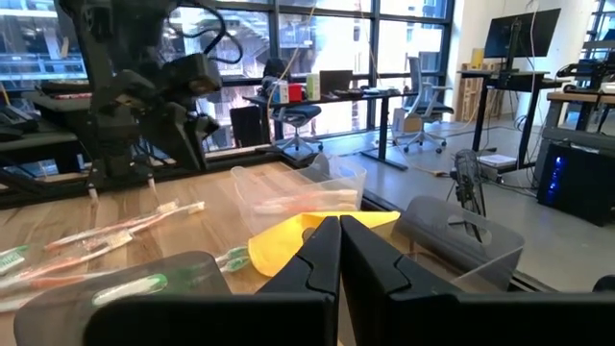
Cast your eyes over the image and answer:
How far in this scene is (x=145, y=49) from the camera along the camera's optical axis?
37.4cm

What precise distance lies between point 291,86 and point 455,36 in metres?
3.858

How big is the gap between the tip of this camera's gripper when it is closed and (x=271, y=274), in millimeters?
272

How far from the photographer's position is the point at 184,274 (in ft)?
0.893

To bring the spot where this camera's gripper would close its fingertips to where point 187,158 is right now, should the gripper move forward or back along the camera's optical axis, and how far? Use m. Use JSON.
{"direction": "forward", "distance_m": 0.255}

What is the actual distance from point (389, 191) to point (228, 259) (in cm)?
257.2

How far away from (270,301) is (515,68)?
3474 millimetres

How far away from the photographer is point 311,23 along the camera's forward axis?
3.969 m

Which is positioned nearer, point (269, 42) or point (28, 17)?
point (28, 17)

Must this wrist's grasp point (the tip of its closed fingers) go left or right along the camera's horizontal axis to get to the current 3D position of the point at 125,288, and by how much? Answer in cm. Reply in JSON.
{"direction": "left", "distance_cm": 16.1}

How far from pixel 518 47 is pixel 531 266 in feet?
6.319

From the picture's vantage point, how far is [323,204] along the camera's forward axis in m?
0.520

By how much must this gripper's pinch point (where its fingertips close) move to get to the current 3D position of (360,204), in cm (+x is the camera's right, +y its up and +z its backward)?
(7.2, -3.5, -43.2)

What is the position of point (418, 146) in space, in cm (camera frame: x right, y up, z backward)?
(144.3, 37.1, -425.4)

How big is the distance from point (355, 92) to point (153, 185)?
98.80 inches

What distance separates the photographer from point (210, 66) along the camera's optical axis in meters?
0.391

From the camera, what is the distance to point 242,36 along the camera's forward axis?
3608 millimetres

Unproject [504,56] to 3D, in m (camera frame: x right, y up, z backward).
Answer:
(1.714, 1.050, -2.750)

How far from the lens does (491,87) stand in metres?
2.929

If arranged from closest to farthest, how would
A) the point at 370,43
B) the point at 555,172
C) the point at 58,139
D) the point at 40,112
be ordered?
1. the point at 58,139
2. the point at 40,112
3. the point at 555,172
4. the point at 370,43

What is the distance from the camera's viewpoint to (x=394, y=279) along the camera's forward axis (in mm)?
62

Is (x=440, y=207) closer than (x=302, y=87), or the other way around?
(x=440, y=207)

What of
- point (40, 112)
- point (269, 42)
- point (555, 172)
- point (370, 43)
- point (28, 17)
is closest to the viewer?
point (40, 112)

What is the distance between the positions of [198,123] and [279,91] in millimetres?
2168

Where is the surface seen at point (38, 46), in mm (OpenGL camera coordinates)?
(-2518, 1165, -2816)

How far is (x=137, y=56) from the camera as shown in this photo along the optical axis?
1.229 ft

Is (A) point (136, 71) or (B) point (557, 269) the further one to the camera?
(B) point (557, 269)
